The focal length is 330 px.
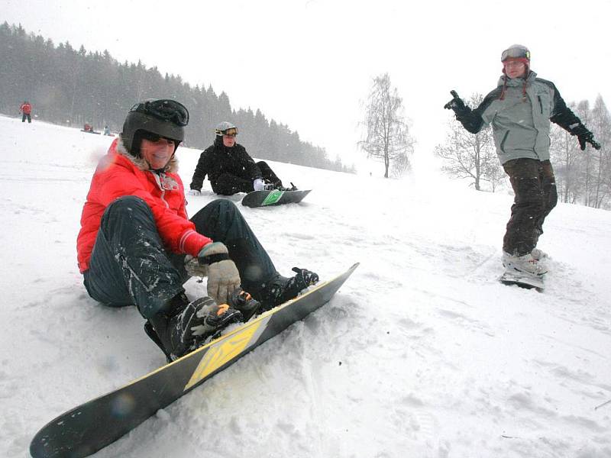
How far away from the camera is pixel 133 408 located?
103 centimetres

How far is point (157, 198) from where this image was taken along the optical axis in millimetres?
1771

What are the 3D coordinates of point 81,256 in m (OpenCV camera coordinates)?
(-1.14, 0.14, 1.67)

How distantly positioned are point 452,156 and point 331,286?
25169 millimetres

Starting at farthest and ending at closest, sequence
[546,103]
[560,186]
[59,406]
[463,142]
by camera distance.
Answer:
[560,186]
[463,142]
[546,103]
[59,406]

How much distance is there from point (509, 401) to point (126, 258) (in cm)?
168

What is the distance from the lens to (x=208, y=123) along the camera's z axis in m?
57.8

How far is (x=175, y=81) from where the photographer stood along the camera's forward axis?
200 ft

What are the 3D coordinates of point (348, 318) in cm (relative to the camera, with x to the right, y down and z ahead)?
(25, 53, 193)

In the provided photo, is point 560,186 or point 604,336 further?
point 560,186

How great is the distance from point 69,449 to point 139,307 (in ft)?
1.54

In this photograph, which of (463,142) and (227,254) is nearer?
(227,254)

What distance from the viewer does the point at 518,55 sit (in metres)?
2.97

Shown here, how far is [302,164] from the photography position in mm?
67375

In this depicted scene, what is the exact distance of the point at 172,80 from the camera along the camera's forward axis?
6088 centimetres

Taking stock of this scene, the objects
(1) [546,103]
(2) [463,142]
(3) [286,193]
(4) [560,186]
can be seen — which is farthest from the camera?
(4) [560,186]

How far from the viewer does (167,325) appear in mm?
1271

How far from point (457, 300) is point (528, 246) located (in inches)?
41.2

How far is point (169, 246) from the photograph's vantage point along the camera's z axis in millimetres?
1629

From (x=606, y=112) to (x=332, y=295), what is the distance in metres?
33.7

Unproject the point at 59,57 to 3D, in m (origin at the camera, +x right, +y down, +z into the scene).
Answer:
(-39.22, -27.39, 52.28)

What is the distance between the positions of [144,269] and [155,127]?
2.90 ft

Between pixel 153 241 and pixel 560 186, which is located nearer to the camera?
pixel 153 241
